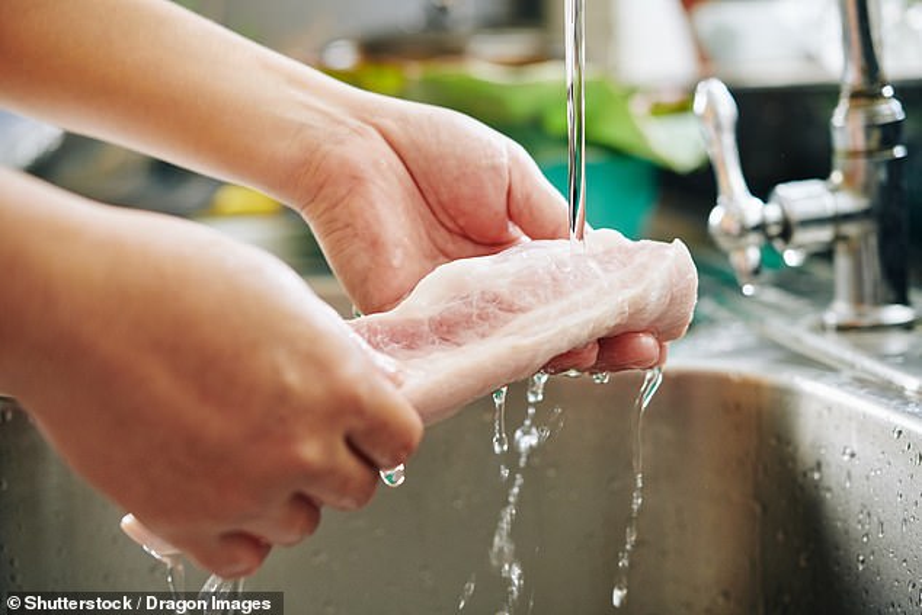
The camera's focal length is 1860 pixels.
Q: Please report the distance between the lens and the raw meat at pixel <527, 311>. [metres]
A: Roughly 0.744 m.
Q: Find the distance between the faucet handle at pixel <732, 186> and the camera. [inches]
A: 38.9 in or so.
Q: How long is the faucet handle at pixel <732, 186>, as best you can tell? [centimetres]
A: Probably 11.5 cm.
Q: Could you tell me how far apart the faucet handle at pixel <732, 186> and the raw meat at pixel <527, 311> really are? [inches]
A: Around 11.0 in, point to point.
